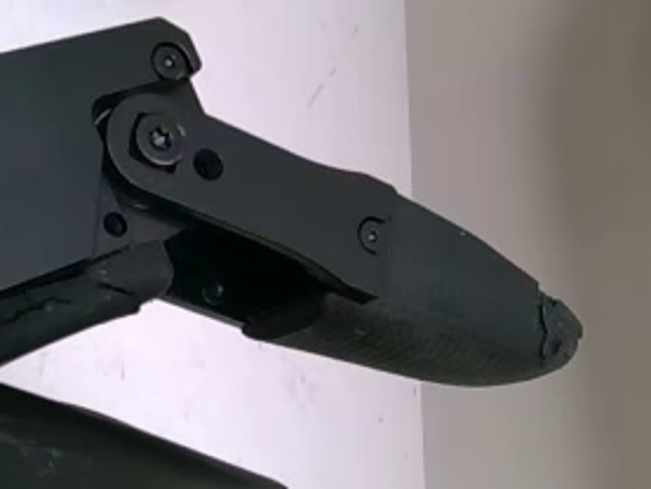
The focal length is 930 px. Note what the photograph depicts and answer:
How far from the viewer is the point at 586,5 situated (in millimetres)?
1064

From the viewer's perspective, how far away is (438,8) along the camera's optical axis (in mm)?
1160

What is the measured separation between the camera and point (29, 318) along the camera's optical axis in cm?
8.5

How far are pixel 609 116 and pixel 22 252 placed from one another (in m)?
0.96

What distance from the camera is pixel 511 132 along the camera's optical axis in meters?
1.02

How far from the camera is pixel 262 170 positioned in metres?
0.10

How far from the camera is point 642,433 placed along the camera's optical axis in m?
0.81

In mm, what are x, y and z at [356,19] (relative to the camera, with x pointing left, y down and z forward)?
(-23, -182, 762)

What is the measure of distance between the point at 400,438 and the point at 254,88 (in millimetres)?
263

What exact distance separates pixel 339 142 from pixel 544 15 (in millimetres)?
520

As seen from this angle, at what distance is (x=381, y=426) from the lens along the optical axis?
61.2 cm

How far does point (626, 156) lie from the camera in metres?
0.95

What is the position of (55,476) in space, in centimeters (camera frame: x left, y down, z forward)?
(2.1, 1.8, 7.1)

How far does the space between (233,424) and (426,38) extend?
806mm

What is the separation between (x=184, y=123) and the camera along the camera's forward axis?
9.5cm

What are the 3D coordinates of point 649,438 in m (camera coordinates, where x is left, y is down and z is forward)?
(-0.272, 0.165, 0.811)

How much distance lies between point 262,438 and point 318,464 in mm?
65
